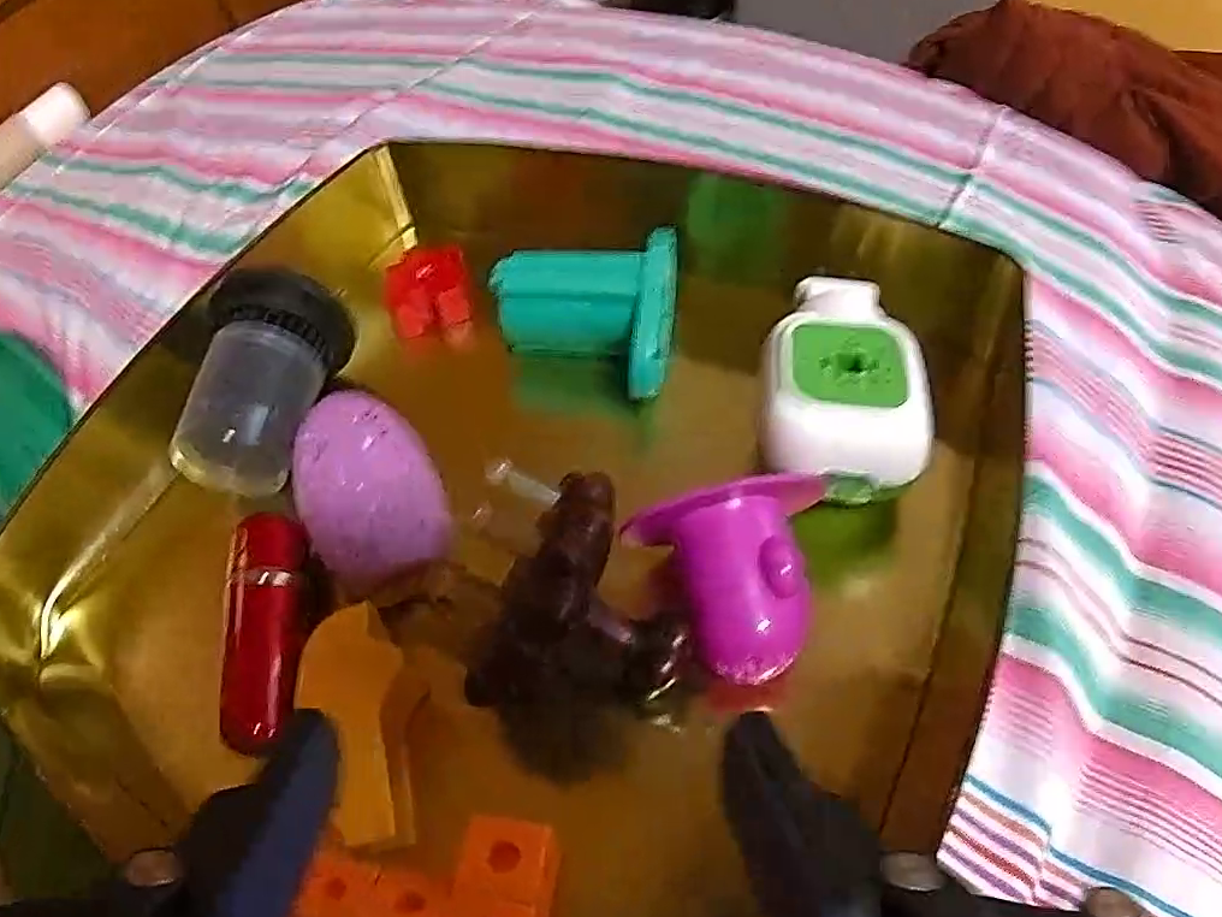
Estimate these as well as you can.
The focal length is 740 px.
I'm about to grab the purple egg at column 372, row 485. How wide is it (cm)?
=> 4.4 cm
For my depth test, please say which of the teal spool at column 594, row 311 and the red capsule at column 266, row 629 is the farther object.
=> The teal spool
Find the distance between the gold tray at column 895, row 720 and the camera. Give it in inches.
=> 6.9 in
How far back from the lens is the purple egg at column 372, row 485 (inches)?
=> 8.3 in
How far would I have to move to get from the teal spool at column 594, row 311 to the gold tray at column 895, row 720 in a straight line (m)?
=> 0.158 m
